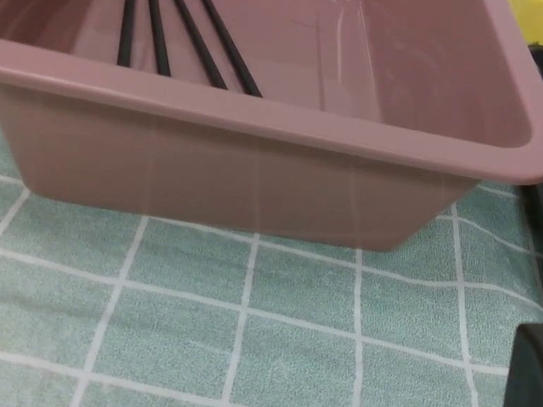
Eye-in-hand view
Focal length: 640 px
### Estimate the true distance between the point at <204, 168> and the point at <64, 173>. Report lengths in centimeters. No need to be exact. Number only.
5

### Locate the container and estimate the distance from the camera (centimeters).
<276, 126>, 19 cm

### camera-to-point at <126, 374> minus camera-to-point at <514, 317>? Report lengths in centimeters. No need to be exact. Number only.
-6

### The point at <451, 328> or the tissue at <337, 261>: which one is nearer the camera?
not visible

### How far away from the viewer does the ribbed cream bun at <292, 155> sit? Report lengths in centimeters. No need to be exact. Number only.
not found

